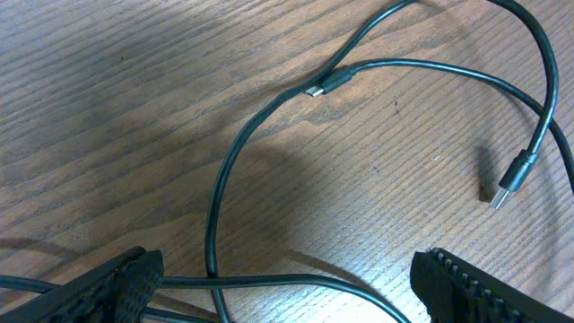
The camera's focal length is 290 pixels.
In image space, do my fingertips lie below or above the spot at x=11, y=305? Above
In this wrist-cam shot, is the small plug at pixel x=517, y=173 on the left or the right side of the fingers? Right
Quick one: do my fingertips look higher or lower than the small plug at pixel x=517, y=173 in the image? Lower
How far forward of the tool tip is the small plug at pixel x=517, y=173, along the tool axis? ~6.8 centimetres
